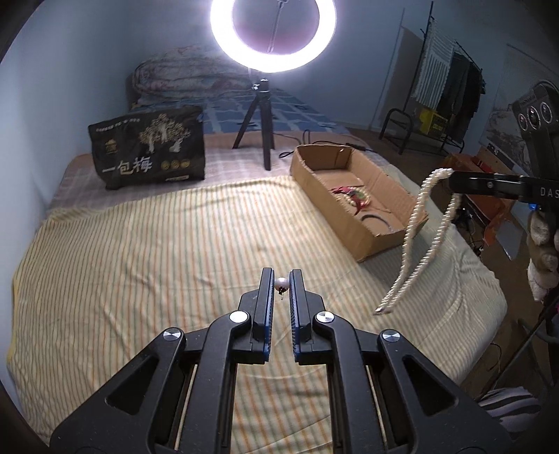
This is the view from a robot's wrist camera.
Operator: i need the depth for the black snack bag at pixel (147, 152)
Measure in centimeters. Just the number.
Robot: 33.6
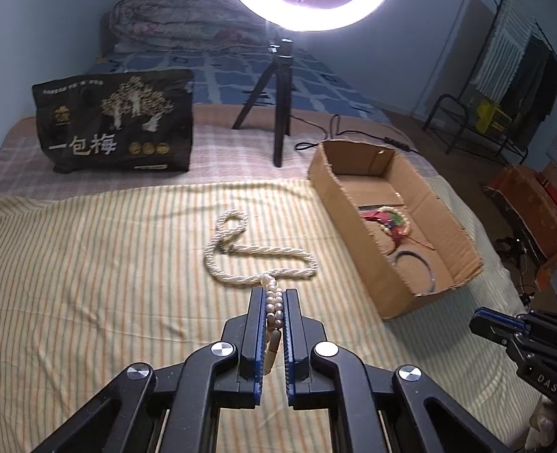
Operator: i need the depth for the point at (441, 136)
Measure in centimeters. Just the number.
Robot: 182.0
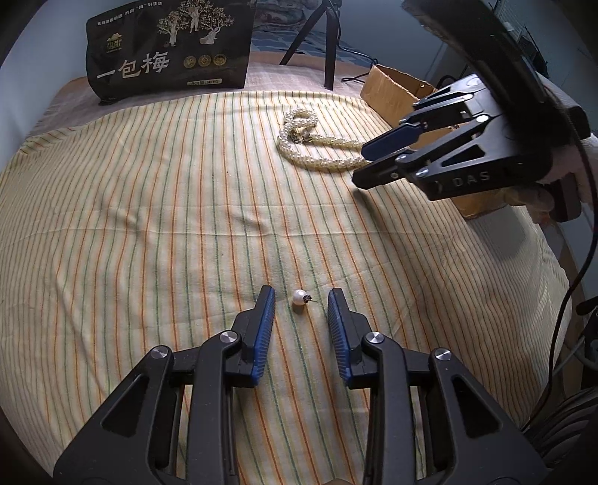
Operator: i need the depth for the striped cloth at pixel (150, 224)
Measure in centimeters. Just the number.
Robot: 12.8
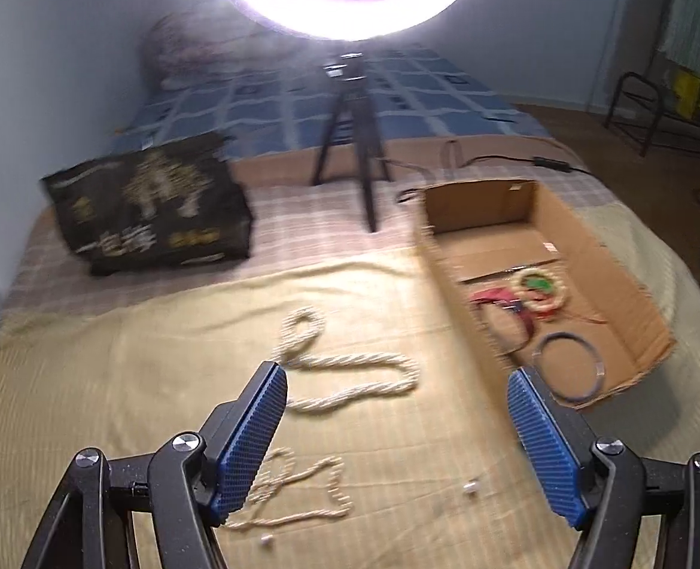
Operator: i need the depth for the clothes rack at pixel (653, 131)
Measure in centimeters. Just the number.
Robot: 125.6
